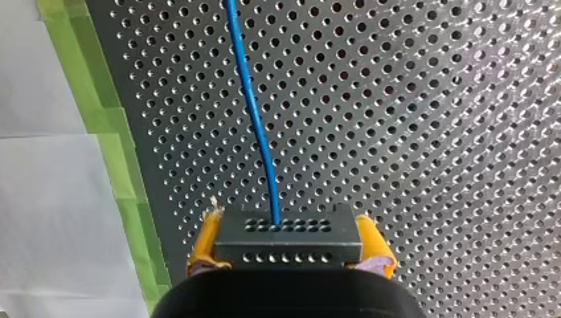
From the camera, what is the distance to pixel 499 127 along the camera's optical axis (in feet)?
1.249

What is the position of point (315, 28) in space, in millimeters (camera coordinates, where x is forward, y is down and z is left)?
(366, -130, -31)

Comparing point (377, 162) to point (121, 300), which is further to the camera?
point (121, 300)

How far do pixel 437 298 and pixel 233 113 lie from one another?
0.319 m

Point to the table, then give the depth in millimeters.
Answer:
(429, 100), 379 millimeters

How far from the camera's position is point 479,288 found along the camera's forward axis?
45.6 cm

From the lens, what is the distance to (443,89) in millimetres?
373

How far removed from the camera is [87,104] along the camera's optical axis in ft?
1.405

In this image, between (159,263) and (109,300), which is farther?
(109,300)

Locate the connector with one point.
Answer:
(289,235)

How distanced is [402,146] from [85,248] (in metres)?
0.416

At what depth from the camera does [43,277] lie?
1.864 ft

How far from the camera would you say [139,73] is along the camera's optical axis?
40.6 cm

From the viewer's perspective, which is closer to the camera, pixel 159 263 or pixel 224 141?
pixel 224 141

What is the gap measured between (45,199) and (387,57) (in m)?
0.435

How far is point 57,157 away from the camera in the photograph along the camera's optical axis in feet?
1.524

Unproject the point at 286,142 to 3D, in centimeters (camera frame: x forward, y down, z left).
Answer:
(41.5, -2.9, -0.4)

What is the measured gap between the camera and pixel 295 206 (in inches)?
17.52

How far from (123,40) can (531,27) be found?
0.373m
